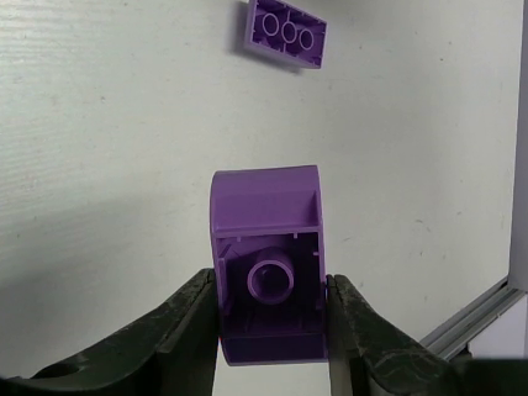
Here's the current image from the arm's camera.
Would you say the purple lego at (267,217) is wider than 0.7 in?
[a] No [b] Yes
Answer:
b
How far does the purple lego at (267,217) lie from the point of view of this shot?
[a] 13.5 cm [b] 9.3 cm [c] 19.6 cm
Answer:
a
